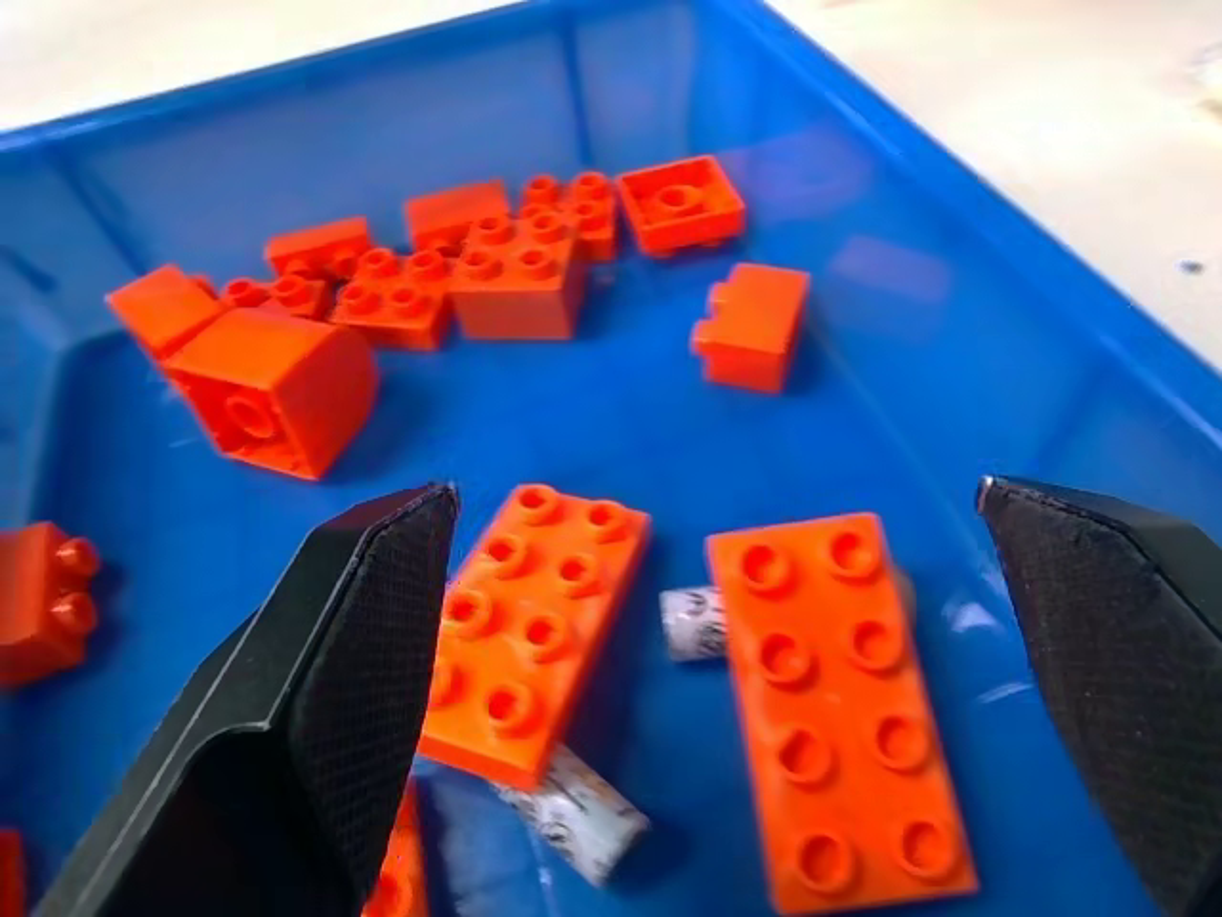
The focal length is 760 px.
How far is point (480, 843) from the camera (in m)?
0.128
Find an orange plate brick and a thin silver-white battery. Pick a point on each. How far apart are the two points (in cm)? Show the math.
Orange plate brick: at (854, 793), depth ≈ 11.8 cm
Thin silver-white battery: at (579, 812), depth ≈ 12.2 cm
Gap across the image ≈ 4.4 cm
Depth gap = 12.2 − 11.8 = 0.4 cm
Total distance = √(gap across the image² + depth gap²) = √(4.4² + 0.4²) = 4.4 cm
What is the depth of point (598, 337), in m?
0.205
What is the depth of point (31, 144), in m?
0.197
